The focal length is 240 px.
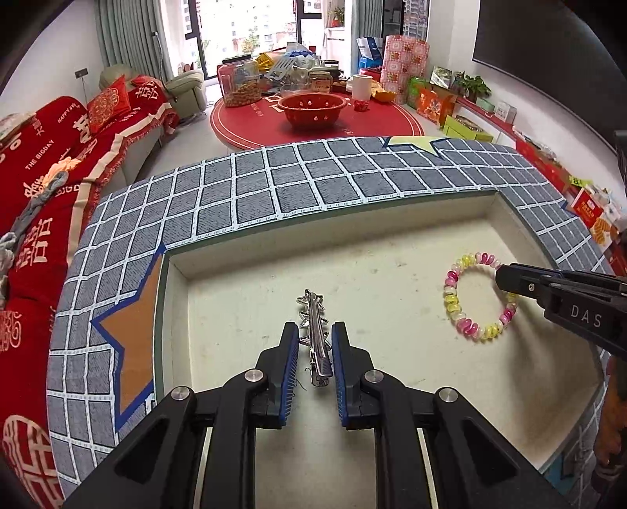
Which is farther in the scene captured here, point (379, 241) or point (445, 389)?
point (379, 241)

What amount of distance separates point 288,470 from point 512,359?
162mm

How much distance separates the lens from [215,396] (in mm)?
69

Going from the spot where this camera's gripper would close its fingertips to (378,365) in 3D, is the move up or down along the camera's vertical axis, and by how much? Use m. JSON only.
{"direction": "down", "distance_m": 0.022}

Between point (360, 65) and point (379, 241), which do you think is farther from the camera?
point (360, 65)

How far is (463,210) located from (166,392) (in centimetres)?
25.4

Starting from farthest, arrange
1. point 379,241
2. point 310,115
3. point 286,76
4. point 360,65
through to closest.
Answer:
point 360,65 > point 286,76 > point 310,115 > point 379,241

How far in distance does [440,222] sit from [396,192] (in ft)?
0.184

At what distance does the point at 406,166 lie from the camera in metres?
0.251

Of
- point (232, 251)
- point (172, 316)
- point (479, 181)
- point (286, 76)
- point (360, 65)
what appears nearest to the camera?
point (172, 316)

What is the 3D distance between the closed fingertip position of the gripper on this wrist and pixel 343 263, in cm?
5.7

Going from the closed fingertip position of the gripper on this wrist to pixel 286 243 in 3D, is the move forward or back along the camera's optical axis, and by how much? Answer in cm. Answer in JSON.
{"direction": "forward", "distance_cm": 3.3}

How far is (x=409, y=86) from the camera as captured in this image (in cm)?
176.8

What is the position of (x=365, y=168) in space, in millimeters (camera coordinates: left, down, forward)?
(-53, -108, 245)

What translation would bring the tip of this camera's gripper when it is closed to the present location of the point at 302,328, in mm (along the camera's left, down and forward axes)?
(8, 1, 10)

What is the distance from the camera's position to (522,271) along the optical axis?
12.4 cm

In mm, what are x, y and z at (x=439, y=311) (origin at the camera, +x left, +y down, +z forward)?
(-83, 29, 146)

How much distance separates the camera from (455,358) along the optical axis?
12.7 centimetres

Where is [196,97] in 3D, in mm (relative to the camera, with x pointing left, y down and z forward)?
(1059, -1511, 1557)

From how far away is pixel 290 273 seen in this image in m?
0.166

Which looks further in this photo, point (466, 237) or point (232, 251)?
point (466, 237)

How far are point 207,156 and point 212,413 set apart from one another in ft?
5.372

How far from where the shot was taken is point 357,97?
2.408 feet

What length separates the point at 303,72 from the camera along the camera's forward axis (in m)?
0.780

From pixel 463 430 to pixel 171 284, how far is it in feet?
0.553

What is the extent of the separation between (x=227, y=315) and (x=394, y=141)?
11.82 inches

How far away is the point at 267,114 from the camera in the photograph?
65.6 cm
